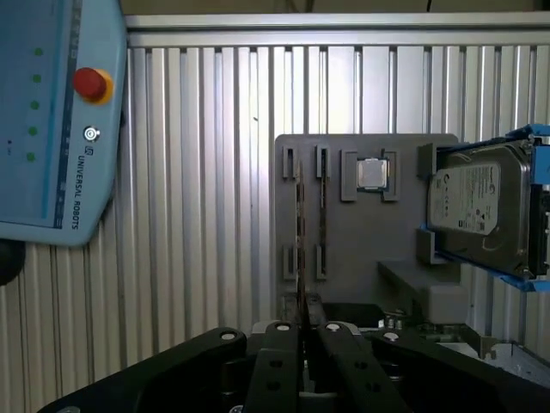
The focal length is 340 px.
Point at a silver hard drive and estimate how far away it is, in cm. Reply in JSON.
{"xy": [481, 207], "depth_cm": 28.3}
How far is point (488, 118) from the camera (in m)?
0.385
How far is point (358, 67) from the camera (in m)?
0.383
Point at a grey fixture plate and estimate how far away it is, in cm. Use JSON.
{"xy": [378, 233], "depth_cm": 38.6}
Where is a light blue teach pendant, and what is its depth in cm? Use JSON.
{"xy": [51, 113], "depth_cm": 35.8}
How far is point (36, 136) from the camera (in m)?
0.361
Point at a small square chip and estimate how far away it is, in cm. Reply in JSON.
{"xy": [371, 175], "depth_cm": 37.4}
